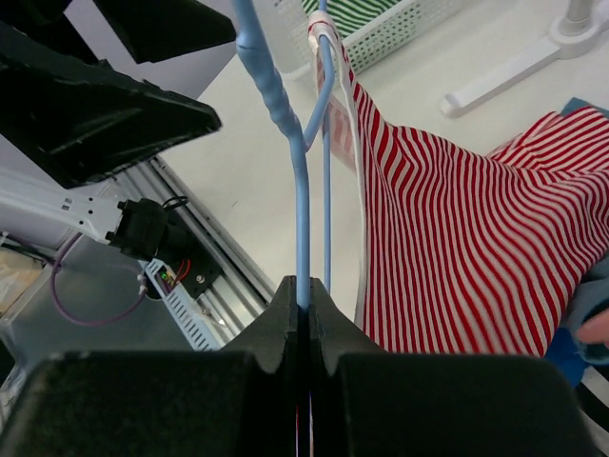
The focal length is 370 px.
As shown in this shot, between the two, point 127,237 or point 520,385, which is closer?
point 520,385

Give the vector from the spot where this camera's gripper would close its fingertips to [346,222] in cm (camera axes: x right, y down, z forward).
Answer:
(5.8, -3.4, 40.0)

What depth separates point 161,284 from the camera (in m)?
0.660

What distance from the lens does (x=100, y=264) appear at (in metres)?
0.752

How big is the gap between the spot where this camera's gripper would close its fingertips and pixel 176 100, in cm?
10.7

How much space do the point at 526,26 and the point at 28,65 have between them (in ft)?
2.029

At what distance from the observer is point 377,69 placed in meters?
0.617

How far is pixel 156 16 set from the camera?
234 millimetres

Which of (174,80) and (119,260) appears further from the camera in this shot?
(174,80)

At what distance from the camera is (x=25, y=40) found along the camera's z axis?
0.153 meters

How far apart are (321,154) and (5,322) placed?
80.0 centimetres

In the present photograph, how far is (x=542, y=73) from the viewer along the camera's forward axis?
49.7 cm

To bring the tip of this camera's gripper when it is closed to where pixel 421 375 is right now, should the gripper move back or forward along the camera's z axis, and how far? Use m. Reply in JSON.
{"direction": "back", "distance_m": 0.117}

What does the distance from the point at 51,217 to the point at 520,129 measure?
0.633 meters

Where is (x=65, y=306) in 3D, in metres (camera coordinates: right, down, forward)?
(-0.498, 0.150, 0.755)

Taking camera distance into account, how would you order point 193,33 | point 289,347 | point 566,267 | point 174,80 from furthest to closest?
point 174,80, point 566,267, point 193,33, point 289,347

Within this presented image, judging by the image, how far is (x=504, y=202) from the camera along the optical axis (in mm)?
395

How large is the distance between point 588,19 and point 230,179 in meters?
0.558

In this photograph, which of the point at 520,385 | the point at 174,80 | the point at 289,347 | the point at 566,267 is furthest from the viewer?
the point at 174,80

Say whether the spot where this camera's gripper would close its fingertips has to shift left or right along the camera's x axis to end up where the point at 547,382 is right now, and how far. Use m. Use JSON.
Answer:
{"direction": "right", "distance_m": 0.022}

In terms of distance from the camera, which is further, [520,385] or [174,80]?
[174,80]

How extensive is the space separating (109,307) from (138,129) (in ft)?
2.042

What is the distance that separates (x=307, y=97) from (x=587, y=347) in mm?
538

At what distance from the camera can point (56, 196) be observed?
49.3 centimetres

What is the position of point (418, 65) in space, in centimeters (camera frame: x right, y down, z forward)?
(17.4, -26.5, 58.7)

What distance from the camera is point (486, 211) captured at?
389 mm

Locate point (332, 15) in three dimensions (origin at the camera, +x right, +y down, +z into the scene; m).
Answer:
(0.039, -0.349, 0.596)
